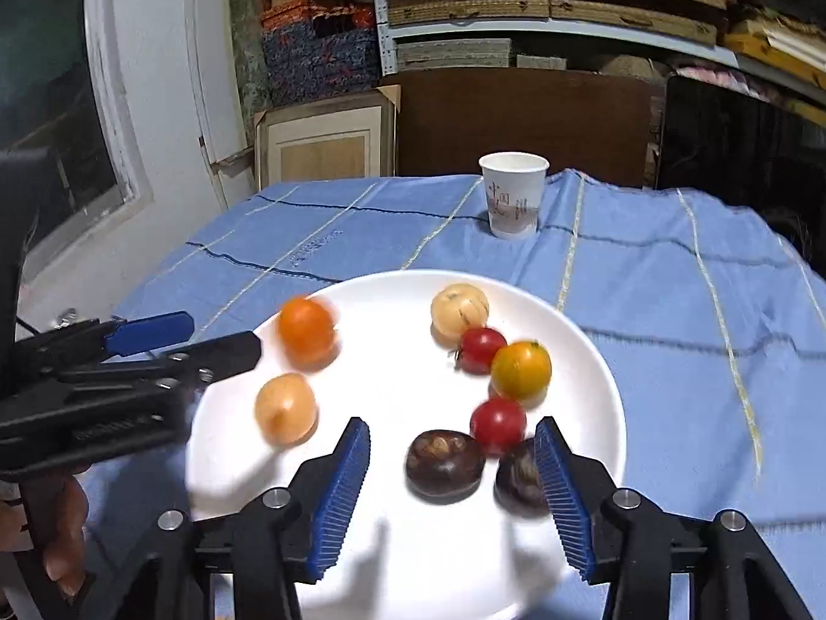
In a depth map from this camera where larger values mean farther, would the paper cup have a larger value than the dark brown fruit at column 446, row 462? yes
For someone standing across from the camera and looking straight back at it, is the yellow-orange tomato at column 305, row 325 to the right or left of the paper cup? right
Starting at the yellow-orange tomato at column 305, row 325 in the picture, which horizontal direction leads away from the paper cup, right or left? left
Moving straight from the camera at a steady speed, which of the pale round fruit at column 285, row 409 or the paper cup would be reached later? the paper cup
